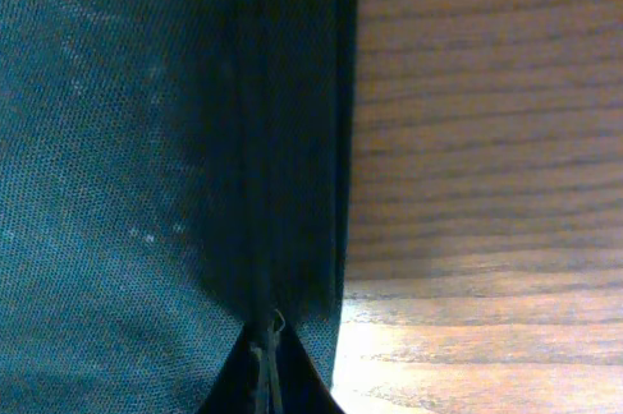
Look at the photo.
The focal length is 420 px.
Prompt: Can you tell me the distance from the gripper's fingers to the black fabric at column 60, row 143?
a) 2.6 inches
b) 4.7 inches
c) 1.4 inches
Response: a) 2.6 inches

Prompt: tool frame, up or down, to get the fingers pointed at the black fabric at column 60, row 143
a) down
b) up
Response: b) up

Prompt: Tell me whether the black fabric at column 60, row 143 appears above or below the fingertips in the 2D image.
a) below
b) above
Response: b) above

